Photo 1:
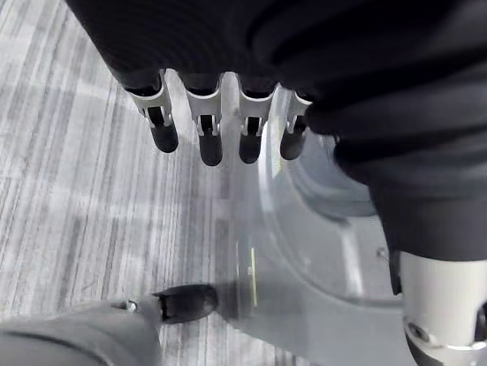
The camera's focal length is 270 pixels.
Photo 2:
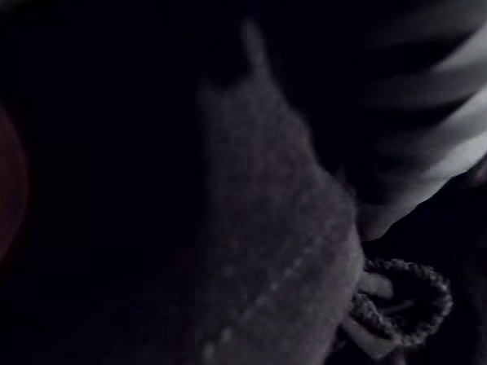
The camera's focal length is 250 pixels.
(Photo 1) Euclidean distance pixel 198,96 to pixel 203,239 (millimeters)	491
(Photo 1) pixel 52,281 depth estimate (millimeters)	512
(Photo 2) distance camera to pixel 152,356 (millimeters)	64
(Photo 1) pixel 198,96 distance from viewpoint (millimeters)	128
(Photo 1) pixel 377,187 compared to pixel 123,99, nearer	pixel 377,187
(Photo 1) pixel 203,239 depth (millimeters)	586
